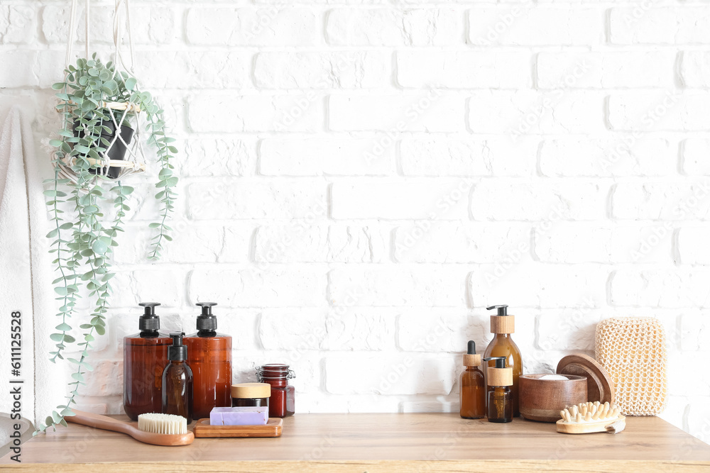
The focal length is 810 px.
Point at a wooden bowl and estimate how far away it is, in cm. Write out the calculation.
Location: (549, 396)
Edges: (519, 402), (586, 388)
Size in pixels = sqrt((586 - 519)^2 + (402 - 388)^2) = 68 px
True size: about 10.9 cm
Depth = focal length * true size / size in pixels = 810 * 10.9 / 68 = 129.8 cm
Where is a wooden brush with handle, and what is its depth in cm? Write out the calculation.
Location: (144, 427)
Edges: (64, 417), (194, 435)
Size in pixels = sqrt((194 - 64)^2 + (435 - 417)^2) = 131 px
True size: about 19.6 cm
Depth = focal length * true size / size in pixels = 810 * 19.6 / 131 = 121.2 cm
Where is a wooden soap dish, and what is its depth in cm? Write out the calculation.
Location: (238, 430)
Edges: (192, 430), (280, 428)
Size in pixels = sqrt((280 - 192)^2 + (430 - 428)^2) = 88 px
True size: about 13.4 cm
Depth = focal length * true size / size in pixels = 810 * 13.4 / 88 = 123.3 cm
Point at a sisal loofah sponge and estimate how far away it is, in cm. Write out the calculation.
Location: (635, 362)
Edges: (622, 317), (649, 415)
Size in pixels = sqrt((649 - 622)^2 + (415 - 317)^2) = 102 px
True size: about 17.2 cm
Depth = focal length * true size / size in pixels = 810 * 17.2 / 102 = 136.6 cm
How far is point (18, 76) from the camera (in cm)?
141.1
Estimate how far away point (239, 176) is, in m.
1.42
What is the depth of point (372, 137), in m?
1.42
